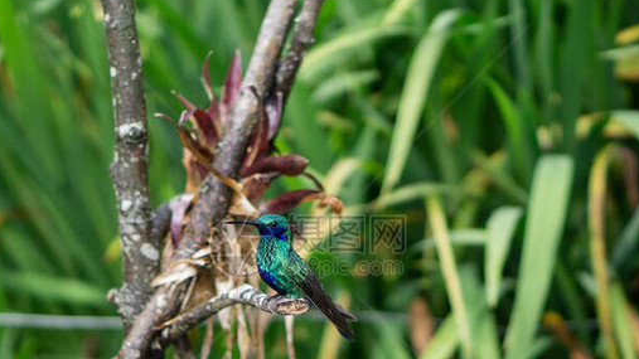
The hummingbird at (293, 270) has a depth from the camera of 97.6cm.
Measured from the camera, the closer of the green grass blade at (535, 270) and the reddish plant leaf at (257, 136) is the reddish plant leaf.
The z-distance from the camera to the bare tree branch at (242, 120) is 109.3cm.
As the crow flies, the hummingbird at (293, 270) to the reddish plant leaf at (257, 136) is 16.0cm.
